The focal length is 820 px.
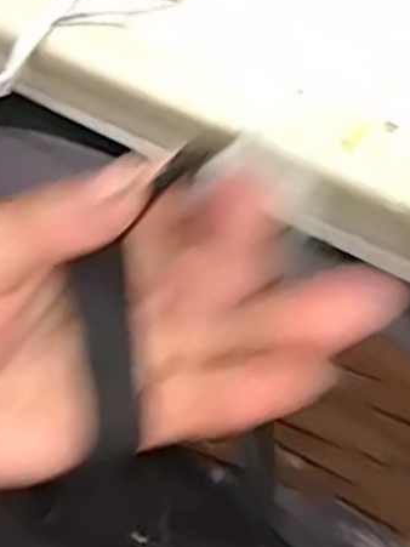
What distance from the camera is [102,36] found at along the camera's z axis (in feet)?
1.31

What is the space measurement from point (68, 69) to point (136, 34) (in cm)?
3.9

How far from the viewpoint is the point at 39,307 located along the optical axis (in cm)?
22.3

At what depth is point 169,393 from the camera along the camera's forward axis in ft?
0.73

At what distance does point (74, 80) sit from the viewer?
40.7 cm

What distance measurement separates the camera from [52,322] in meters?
0.23

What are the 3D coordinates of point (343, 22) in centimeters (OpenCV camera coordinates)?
(7.1, -12.8, 41.0)

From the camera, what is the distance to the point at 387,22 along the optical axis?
41.0cm

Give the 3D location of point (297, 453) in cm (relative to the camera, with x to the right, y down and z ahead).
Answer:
(4.6, 8.9, 43.5)

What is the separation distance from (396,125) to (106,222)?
9.58 inches

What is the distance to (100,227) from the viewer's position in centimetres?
18.9

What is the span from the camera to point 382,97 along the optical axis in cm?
40.0

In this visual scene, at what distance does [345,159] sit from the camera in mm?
387

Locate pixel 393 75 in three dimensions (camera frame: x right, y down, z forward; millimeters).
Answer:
(93, -98, 403)

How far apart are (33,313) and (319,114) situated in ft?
0.71
